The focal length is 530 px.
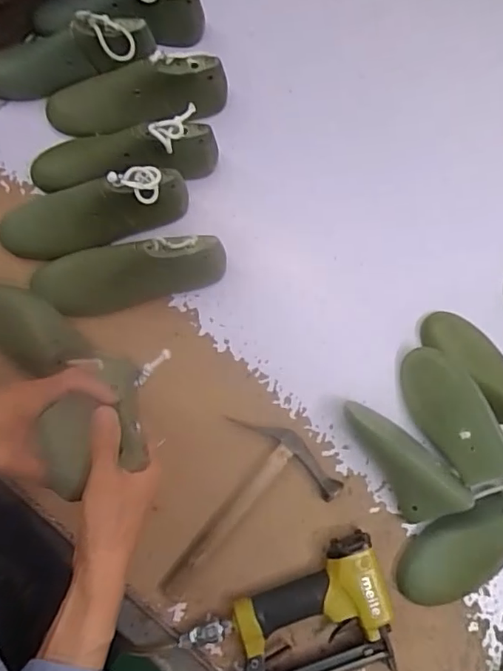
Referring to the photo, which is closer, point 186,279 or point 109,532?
point 109,532

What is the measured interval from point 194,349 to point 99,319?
5.01 inches

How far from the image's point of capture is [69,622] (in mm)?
382

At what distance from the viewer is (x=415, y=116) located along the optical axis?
79.1cm

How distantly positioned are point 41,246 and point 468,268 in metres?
0.565

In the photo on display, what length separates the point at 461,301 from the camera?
2.347ft

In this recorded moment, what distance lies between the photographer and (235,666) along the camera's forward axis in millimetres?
591

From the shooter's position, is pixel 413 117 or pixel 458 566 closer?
pixel 458 566

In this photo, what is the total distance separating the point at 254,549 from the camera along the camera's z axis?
608 millimetres

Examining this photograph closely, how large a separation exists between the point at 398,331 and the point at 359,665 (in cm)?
39.1

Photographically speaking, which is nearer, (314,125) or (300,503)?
(300,503)

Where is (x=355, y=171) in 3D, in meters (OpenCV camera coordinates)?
(0.150, -0.236, 0.768)

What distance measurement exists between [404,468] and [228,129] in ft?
1.677

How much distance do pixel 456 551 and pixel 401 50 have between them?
709 mm

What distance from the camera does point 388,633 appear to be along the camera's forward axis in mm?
584

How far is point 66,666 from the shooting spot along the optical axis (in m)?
0.373

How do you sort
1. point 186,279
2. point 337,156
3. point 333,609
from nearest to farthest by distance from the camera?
point 333,609, point 186,279, point 337,156

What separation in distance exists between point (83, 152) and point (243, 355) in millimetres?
335

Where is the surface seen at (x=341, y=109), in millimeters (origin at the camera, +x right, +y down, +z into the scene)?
(132, -330, 781)

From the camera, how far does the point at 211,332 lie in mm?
684

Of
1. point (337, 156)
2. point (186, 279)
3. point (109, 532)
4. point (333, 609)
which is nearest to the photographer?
point (109, 532)

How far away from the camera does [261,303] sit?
2.302ft

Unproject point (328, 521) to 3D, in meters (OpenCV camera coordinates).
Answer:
(0.089, 0.217, 0.623)
